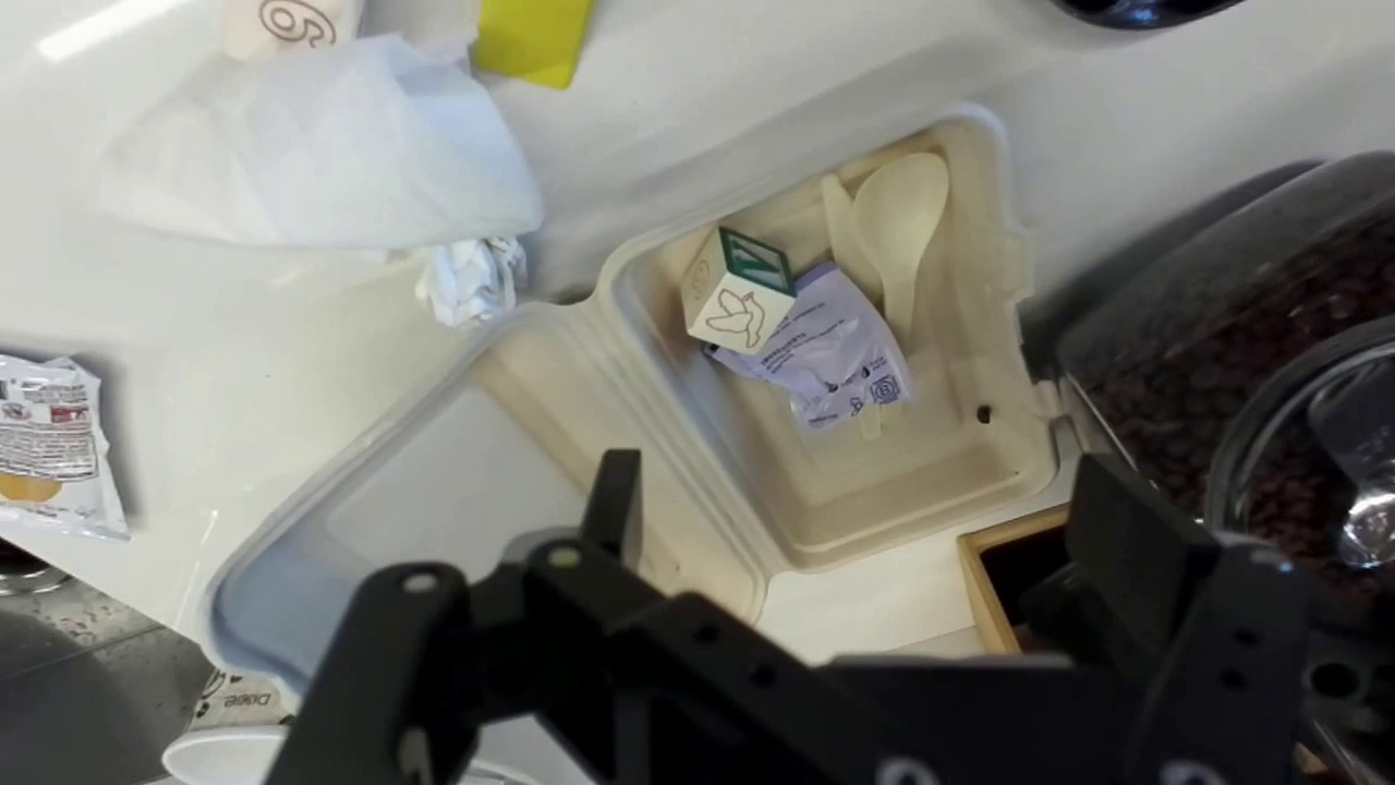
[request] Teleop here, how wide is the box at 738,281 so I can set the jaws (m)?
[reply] 0.040 m
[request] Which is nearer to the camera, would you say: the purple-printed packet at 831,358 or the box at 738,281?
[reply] the box
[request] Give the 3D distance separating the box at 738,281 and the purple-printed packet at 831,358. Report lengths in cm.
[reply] 7.6 cm
